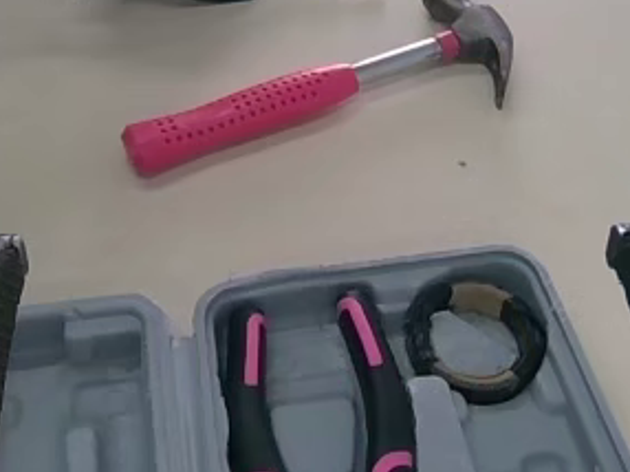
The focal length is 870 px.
Has the spot at (190, 126) got more than 30in of space between it and the camera?
Answer:
No
I'm checking: the spot at (428, 347) further than 5in from the camera?
Answer:
Yes
When you look at this photo, can you tell me which of the two, the spot at (210, 279) or the spot at (250, 428), is positioned farther away from the camera that took it?
Answer:
The spot at (210, 279)
The spot at (357, 234) — depth?
Answer:
13.3in
Does the gap between the lens and the spot at (554, 290) exceed 20in?
Answer:
No
How far is the spot at (357, 234) from the spot at (250, 428)?
Answer:
4.0in
